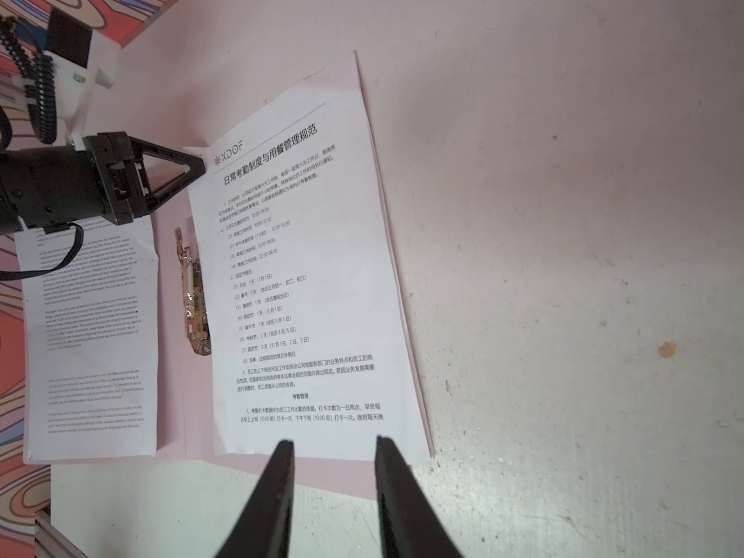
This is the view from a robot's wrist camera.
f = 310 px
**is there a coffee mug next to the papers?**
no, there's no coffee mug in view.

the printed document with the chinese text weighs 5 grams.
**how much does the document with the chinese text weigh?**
it weighs 5 grams.

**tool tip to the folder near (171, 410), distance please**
35.3 centimeters

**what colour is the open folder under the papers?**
light pink

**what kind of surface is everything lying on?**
it's all on a smooth, pale tabletop with some specks and marks on it.

